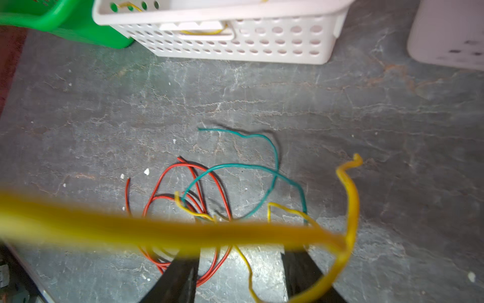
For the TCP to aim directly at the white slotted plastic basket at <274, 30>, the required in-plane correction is 2.8cm to the right and 10.6cm up.
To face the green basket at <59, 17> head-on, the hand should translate 20.1cm to the left and 12.5cm up.
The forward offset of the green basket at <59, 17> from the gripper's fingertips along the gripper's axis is 16.3cm.
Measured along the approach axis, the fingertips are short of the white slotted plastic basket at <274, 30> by 10.5cm.
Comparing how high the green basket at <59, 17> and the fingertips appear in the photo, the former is higher.
